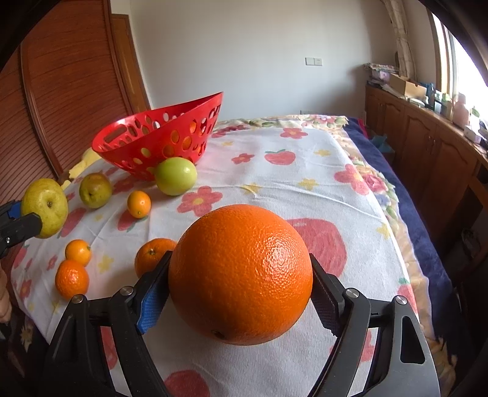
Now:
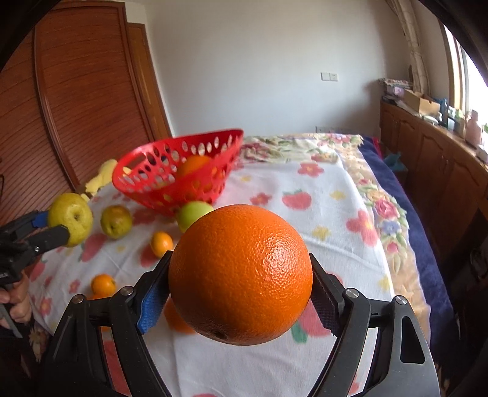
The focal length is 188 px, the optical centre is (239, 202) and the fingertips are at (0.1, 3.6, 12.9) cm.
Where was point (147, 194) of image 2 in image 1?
[124, 152]
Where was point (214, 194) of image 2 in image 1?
[194, 153]
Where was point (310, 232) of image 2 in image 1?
[296, 184]
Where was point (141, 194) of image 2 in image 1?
[119, 153]
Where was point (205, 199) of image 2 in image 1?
[185, 157]
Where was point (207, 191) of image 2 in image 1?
[186, 148]
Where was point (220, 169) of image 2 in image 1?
[200, 126]
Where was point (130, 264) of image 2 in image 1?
[107, 230]
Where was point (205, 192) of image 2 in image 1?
[185, 149]
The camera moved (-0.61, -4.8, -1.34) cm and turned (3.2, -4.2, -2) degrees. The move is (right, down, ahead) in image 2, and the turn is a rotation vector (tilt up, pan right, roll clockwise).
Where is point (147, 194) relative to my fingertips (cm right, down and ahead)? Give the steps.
Match in image 1: (124, 152)
Lens distortion: too large to triangulate
Depth by eye ≈ 22.2 cm
Right of the camera ≈ -11.9 cm
Down from the camera ≈ -1.1 cm
Offset = (right, down, depth) − fingertips = (-11.9, -1.1, 22.2) − (0.1, 3.6, 12.9) = (-12.0, -4.7, 9.3) cm
Between the fingers? no
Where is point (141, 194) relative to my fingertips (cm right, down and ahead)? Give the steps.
Match in image 1: (119, 153)
Lens distortion: too large to triangulate
Depth by eye ≈ 22.4 cm
Right of the camera ≈ -12.8 cm
Down from the camera ≈ -1.0 cm
Offset = (right, down, depth) − fingertips = (-12.8, -1.0, 22.4) − (0.1, 3.6, 12.9) = (-12.9, -4.6, 9.5) cm
Between the fingers? no
